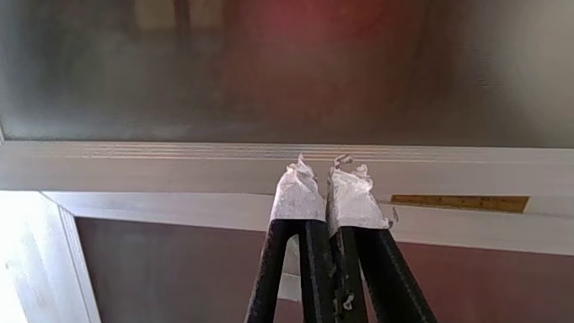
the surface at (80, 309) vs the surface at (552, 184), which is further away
surface at (80, 309)
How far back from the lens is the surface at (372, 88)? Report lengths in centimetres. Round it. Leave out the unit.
34
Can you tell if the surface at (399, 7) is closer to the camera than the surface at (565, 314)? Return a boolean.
true
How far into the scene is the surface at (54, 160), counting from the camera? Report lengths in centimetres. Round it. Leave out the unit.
37
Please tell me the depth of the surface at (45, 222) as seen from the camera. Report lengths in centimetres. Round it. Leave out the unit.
40
